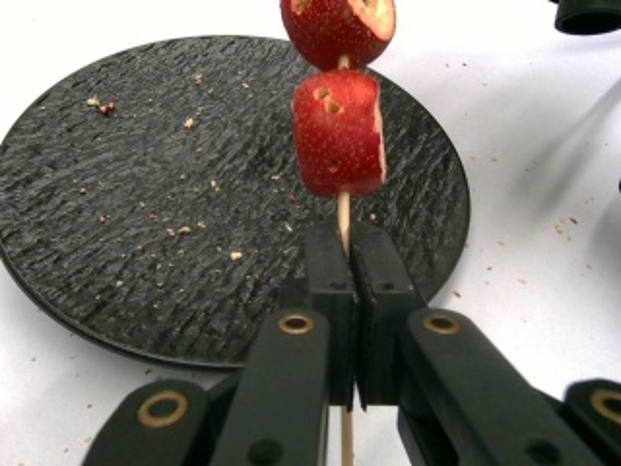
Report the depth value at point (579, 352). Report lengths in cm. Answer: roughly 17.6 centimeters
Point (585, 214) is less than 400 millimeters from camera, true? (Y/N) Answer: Y
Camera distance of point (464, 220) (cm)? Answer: roughly 18.5 centimeters
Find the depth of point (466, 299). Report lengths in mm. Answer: roughly 185 millimeters
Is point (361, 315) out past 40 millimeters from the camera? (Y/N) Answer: Y
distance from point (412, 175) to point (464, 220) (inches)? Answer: roughly 1.4 inches
